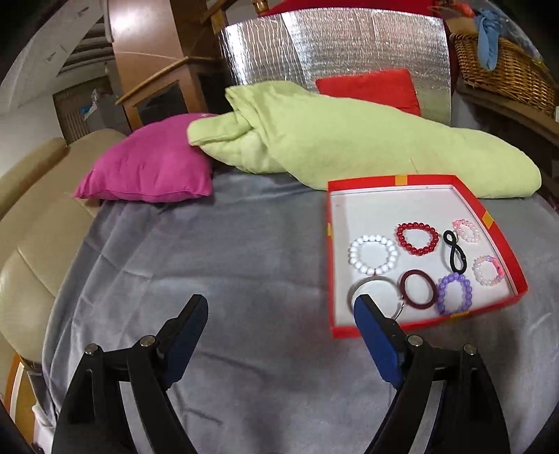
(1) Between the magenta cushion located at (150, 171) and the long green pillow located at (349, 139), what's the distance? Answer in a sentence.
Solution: I get 42.5cm.
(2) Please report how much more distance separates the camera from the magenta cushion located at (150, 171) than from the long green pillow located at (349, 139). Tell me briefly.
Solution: By about 8.2cm.
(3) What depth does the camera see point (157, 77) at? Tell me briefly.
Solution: Around 56.9cm.
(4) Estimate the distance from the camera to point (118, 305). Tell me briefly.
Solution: Maybe 29.4cm.
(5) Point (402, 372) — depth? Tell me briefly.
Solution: 5.7cm from the camera.
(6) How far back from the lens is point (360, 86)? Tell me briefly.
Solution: 64.3cm or so.
